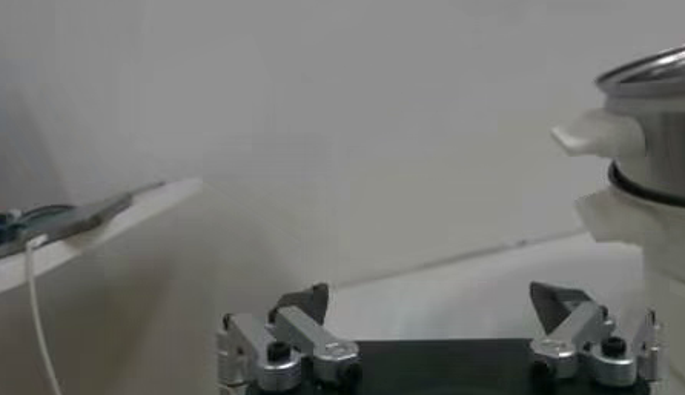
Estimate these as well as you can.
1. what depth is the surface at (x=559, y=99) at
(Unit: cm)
61.2 cm
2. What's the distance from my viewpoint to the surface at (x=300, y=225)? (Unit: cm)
73.4 cm
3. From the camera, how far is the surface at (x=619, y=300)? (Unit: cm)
46.4 cm
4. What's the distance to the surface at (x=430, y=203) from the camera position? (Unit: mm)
685 mm
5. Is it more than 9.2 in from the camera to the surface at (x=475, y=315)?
yes
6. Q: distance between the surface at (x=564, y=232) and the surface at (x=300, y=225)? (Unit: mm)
367 mm
